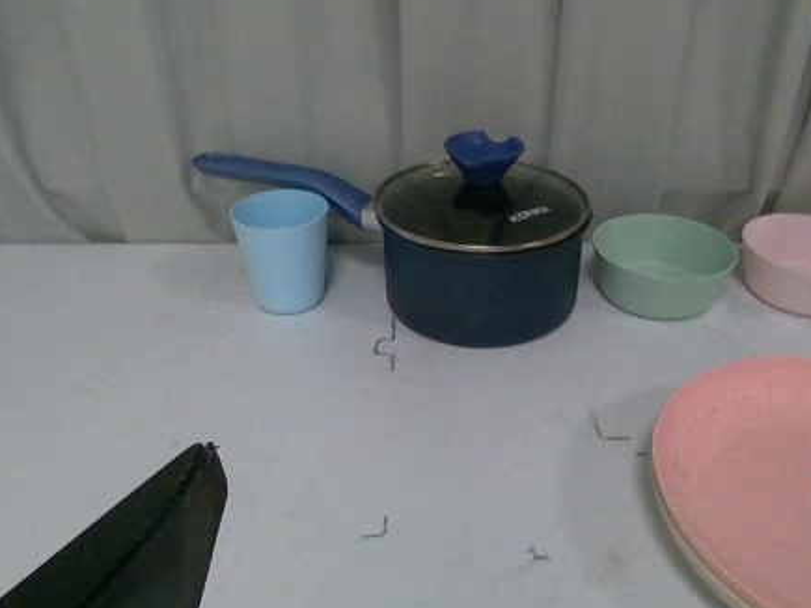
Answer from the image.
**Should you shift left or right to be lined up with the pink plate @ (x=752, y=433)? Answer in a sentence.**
To reach the pink plate @ (x=752, y=433), the hand has to go right.

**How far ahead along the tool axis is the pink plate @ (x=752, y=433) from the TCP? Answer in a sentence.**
The along-axis distance from the fingertips to the pink plate @ (x=752, y=433) works out to 28.7 centimetres.

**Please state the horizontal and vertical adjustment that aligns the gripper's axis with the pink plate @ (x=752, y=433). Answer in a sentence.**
The sideways and vertical offset from the gripper's axis to the pink plate @ (x=752, y=433) is 18.8 centimetres to the right and 24.3 centimetres down.

